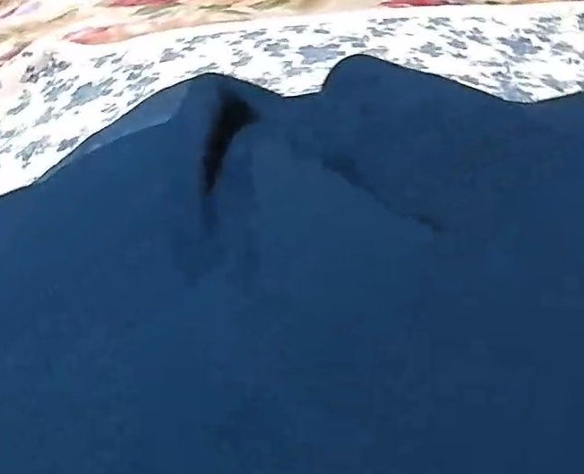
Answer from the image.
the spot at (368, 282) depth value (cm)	18
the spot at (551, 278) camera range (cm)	18
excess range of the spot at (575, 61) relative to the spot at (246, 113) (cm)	21
